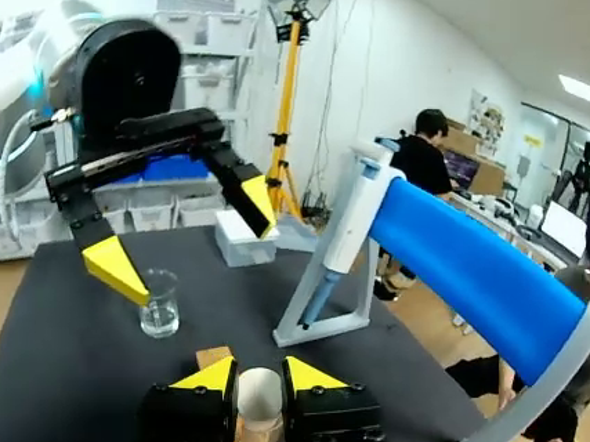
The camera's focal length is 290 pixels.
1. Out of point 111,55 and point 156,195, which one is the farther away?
point 156,195
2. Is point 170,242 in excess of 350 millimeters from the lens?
Yep.
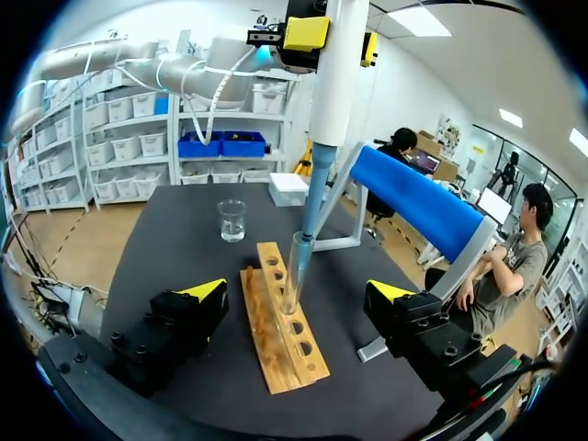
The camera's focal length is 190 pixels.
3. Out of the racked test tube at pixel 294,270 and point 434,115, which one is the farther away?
point 434,115
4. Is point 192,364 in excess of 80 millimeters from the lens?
Yep.
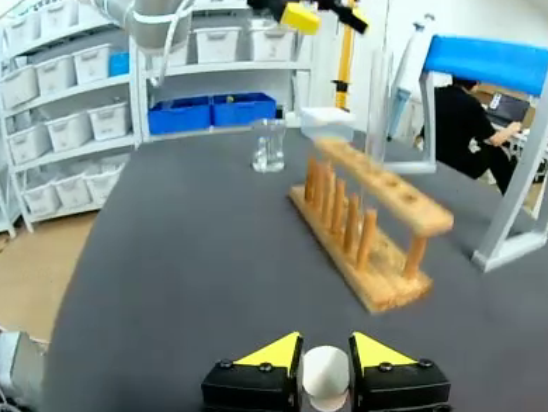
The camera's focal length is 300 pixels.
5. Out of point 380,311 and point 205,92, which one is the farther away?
point 205,92
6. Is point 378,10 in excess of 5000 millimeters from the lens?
Nope.
